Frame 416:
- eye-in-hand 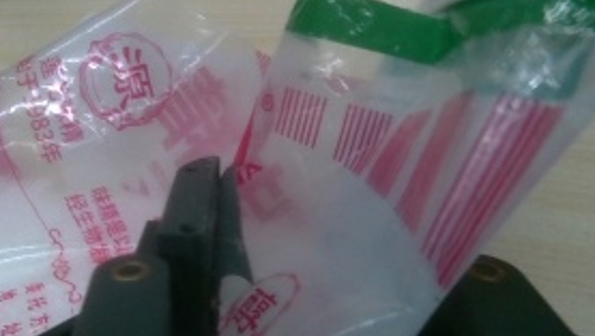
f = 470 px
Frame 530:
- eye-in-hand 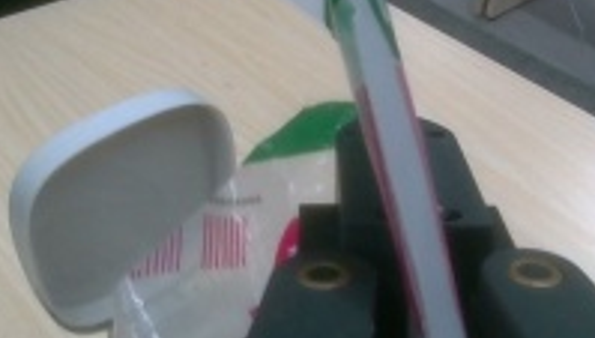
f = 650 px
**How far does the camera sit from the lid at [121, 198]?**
206 mm

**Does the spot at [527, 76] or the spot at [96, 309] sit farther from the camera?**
The spot at [527, 76]

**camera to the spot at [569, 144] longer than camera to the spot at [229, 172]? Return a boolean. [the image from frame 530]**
True

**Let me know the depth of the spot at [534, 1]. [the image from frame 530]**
1874 mm

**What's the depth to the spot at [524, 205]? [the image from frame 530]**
432 mm

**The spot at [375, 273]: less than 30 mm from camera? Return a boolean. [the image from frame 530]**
False

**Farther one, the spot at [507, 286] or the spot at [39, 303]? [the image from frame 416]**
The spot at [39, 303]

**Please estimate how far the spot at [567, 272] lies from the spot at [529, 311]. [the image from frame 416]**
70 mm

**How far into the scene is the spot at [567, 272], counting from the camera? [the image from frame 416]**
130 mm

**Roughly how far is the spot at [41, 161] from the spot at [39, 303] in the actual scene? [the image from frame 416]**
53 mm

